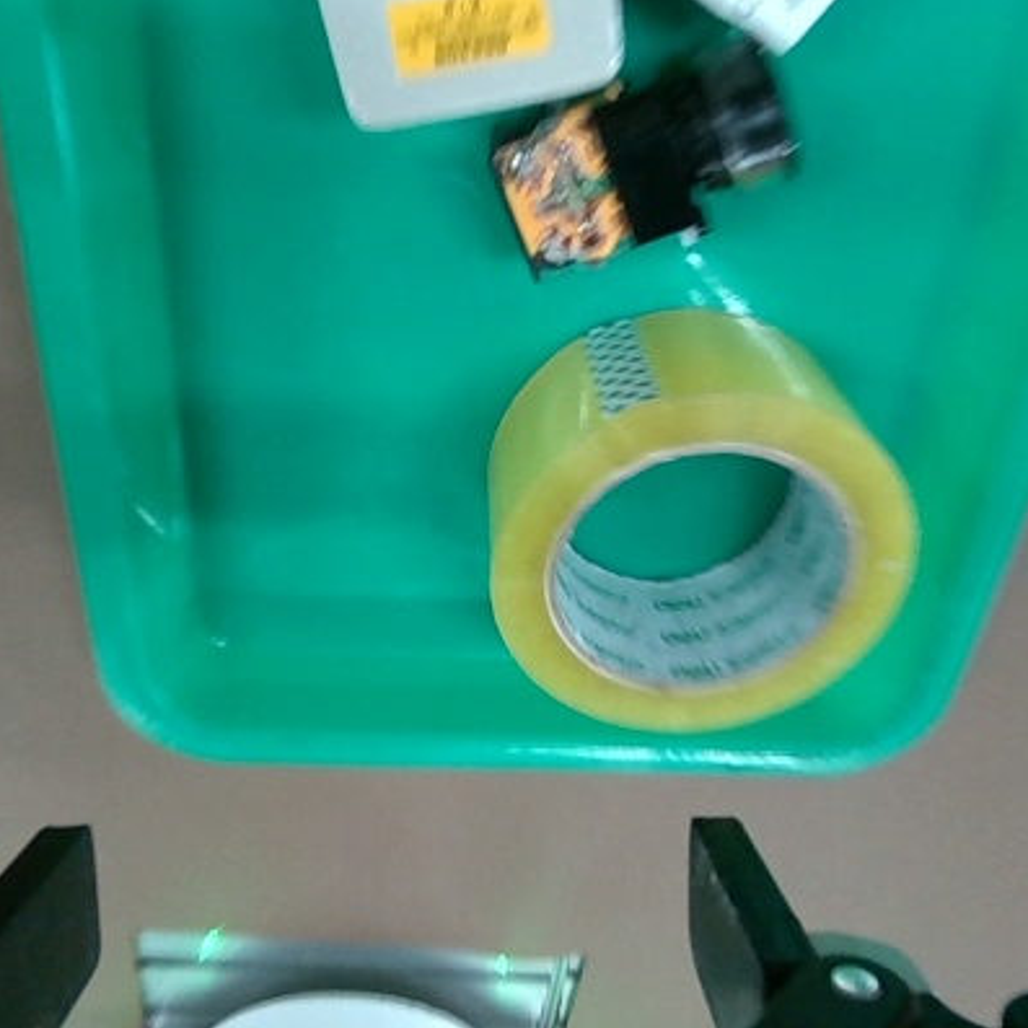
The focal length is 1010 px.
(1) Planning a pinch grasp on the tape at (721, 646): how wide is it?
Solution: 10.8cm
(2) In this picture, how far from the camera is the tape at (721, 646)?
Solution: 29.4cm
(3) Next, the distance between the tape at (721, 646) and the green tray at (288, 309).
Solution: 15.7cm
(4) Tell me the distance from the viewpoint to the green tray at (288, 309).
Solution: 27.2cm
